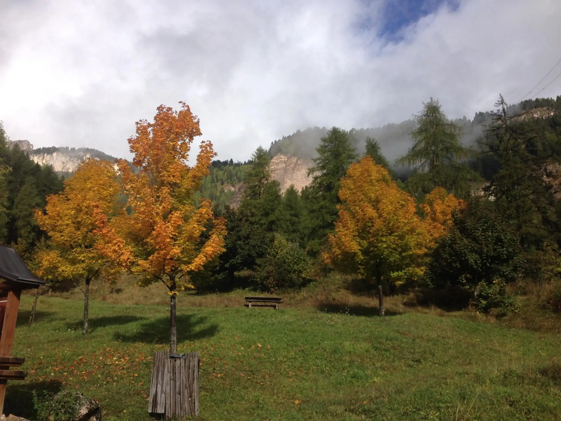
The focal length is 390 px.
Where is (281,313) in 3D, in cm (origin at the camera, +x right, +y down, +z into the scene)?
(4, 615, 2305)

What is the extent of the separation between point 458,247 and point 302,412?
18.9m

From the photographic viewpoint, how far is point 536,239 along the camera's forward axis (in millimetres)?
31828

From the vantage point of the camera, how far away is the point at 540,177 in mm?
33125

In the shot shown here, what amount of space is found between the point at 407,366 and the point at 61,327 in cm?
1787

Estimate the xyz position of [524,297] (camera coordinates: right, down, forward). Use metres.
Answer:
(15.95, 5.68, 25.34)

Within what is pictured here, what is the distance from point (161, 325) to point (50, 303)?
1583 cm

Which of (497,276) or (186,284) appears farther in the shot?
(497,276)

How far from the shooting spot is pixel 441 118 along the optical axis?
130ft

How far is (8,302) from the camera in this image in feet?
24.2

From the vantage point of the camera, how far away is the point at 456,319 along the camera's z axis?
21.6m

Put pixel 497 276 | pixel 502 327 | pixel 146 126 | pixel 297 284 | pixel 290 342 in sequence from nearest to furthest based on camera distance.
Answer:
pixel 146 126 < pixel 290 342 < pixel 502 327 < pixel 497 276 < pixel 297 284

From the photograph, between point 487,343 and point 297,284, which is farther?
point 297,284

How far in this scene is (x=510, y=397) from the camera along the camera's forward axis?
7938 millimetres

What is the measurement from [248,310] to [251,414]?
15.0 meters

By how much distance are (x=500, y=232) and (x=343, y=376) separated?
57.1 feet

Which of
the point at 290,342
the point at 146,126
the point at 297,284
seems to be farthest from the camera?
the point at 297,284

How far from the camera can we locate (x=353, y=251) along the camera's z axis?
2086cm

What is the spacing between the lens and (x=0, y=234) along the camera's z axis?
139ft

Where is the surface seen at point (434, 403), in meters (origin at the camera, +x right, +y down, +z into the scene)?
(3.19, 4.00, 8.02)

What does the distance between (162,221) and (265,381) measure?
5.93 metres

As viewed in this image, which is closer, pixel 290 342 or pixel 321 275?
pixel 290 342

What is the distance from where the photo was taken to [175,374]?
921 cm
